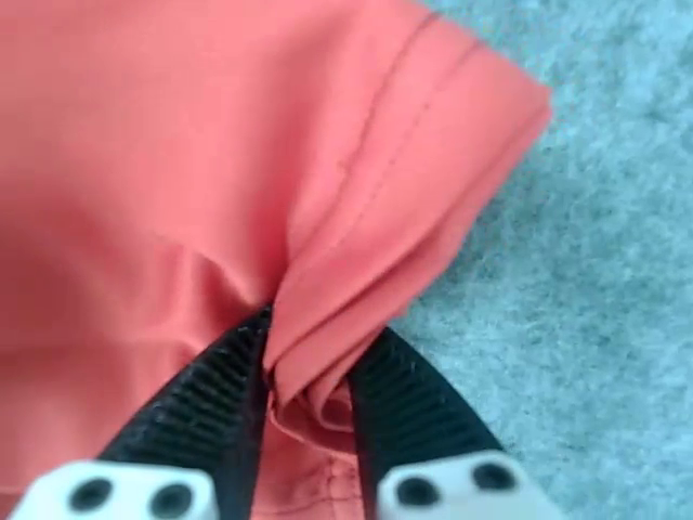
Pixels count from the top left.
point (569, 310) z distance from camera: 12.1 cm
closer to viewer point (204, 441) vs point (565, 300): point (204, 441)
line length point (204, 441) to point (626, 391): 10.8 cm
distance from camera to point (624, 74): 9.7 cm
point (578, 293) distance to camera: 11.8 cm
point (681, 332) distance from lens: 12.1 cm
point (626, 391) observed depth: 13.0 cm
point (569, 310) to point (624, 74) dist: 5.4 cm
